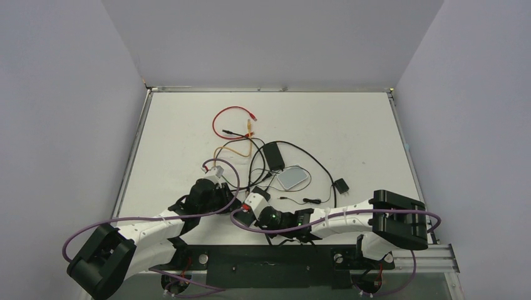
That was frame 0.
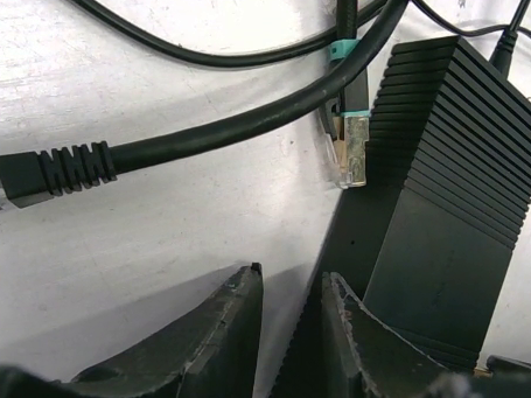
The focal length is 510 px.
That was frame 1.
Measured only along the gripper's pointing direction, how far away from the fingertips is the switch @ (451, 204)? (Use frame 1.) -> 26 mm
